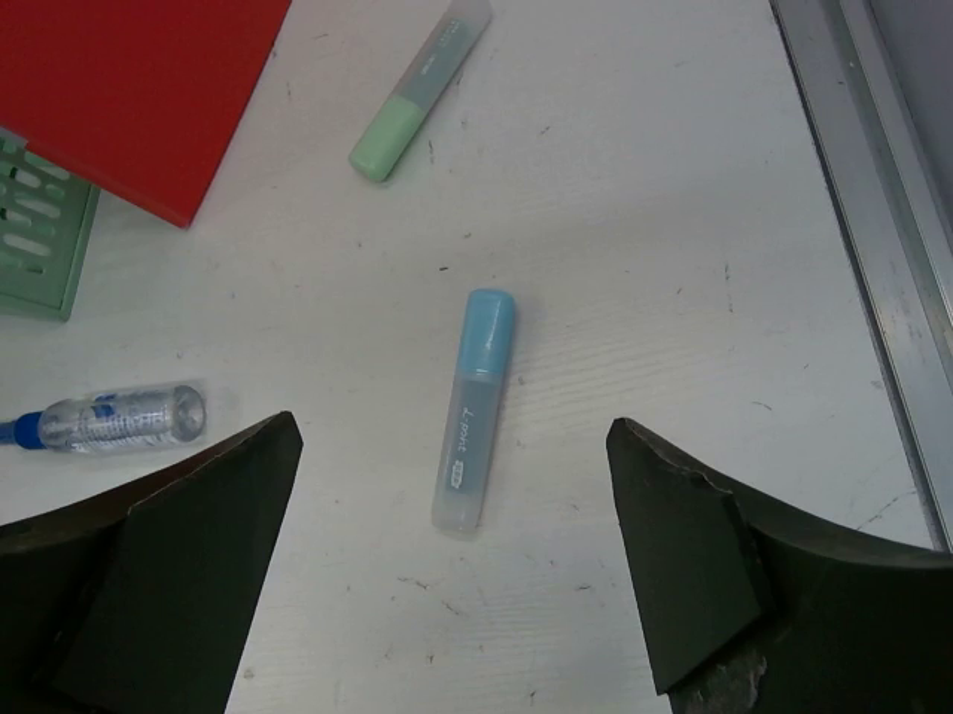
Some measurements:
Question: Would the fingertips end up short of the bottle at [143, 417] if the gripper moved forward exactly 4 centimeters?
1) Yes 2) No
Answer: 1

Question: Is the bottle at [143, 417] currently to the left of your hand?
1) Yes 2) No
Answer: 1

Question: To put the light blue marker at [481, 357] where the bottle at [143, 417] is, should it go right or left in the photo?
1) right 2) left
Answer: 2

